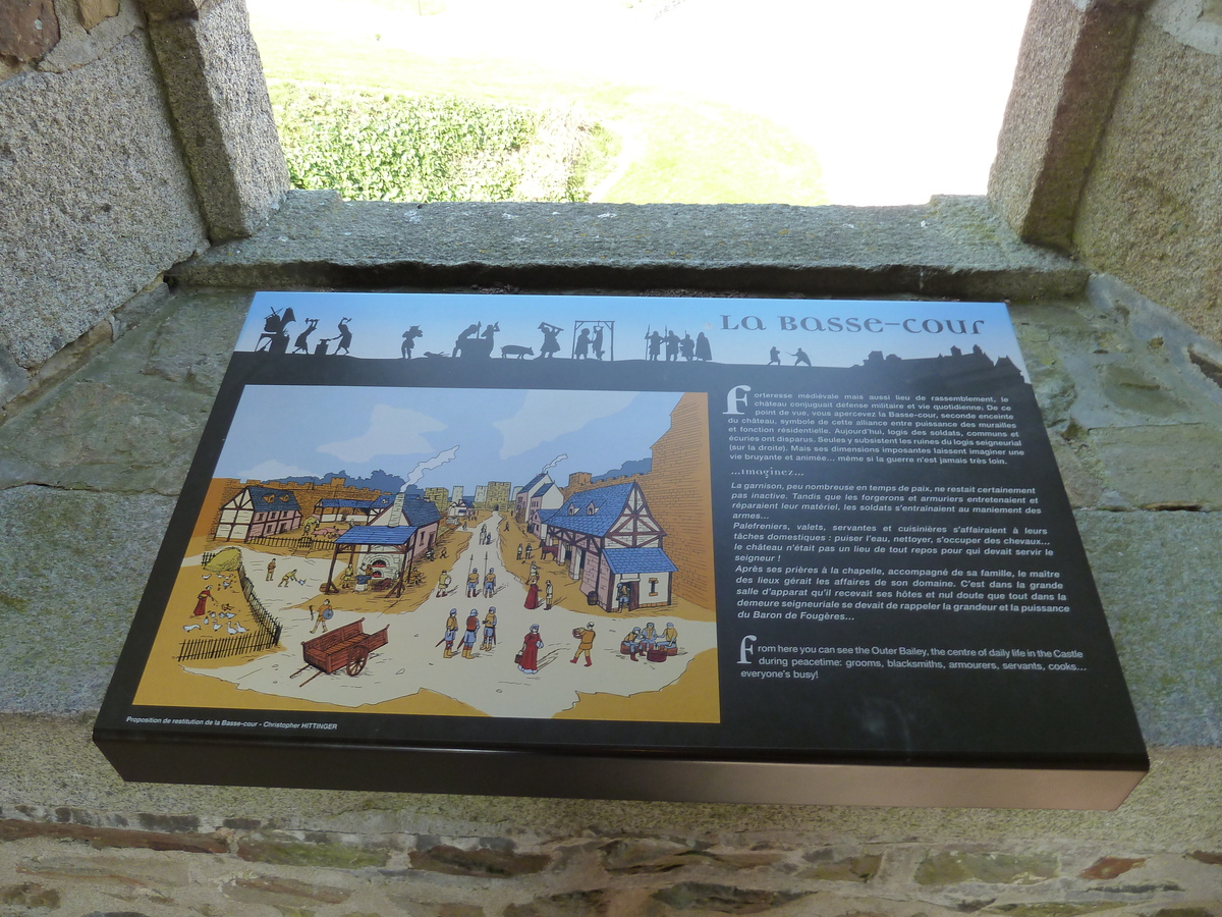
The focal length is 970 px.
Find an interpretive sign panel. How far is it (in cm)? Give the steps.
Position in the image: (623, 557)
Edges: (161, 550), (1086, 573)
Apparent size = sqrt((1086 - 161)**2 + (573 - 550)**2) = 925 px
Physical size ~ 78.0 cm
Depth = focal length * physical size / apparent size = 970 * 78.0 / 925 = 81.8 cm
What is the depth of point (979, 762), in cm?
73.6
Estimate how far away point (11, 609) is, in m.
0.833
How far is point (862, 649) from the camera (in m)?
0.772
